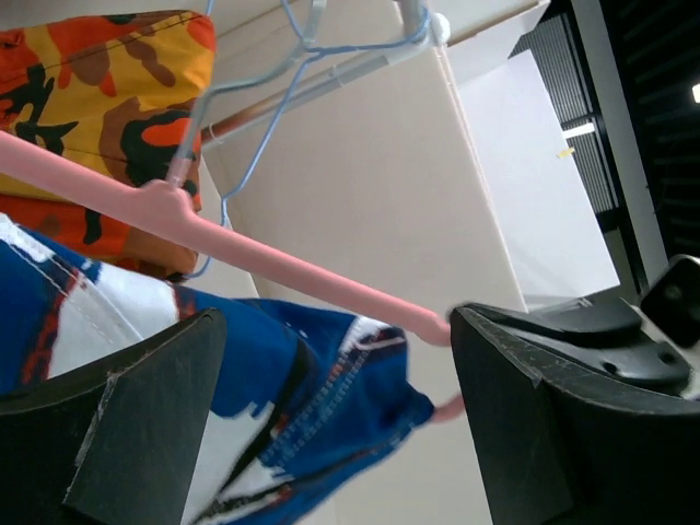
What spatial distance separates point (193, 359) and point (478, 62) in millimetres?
1685

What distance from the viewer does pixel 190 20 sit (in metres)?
0.40

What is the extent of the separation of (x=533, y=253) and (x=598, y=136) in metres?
2.19

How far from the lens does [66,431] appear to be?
0.221 ft

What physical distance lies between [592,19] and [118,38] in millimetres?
3863

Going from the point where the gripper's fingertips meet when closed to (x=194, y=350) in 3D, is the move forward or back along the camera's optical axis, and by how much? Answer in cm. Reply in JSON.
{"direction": "back", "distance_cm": 3.0}

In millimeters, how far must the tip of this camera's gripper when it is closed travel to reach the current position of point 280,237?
612

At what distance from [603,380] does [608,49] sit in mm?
4032

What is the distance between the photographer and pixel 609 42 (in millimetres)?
3211

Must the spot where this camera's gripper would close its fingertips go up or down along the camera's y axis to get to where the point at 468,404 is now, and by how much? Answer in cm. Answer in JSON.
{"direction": "down", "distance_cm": 2.4}

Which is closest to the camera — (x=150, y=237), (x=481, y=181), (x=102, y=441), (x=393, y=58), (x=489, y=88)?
(x=102, y=441)

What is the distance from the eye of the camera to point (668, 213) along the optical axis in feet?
10.66

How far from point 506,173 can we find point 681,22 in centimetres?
186.0

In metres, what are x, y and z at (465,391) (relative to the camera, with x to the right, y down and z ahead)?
(0.034, 0.037, 0.130)

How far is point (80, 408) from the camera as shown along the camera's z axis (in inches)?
2.80

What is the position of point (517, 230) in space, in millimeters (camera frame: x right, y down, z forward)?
(688, -160, 1782)

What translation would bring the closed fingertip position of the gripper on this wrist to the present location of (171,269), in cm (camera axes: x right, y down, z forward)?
(-15.0, -1.5, 21.6)

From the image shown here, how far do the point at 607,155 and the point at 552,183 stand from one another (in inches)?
81.46

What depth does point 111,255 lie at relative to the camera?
1.146 ft

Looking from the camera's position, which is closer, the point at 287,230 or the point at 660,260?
the point at 287,230

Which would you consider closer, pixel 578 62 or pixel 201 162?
pixel 201 162

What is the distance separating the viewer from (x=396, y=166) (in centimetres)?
69.4

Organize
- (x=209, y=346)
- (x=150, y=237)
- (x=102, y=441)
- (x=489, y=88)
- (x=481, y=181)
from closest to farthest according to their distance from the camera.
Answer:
1. (x=102, y=441)
2. (x=209, y=346)
3. (x=150, y=237)
4. (x=481, y=181)
5. (x=489, y=88)

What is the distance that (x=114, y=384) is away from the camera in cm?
8.2

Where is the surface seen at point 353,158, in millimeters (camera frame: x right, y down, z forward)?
(1, -183, 707)

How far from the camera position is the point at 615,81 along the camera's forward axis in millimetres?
3238
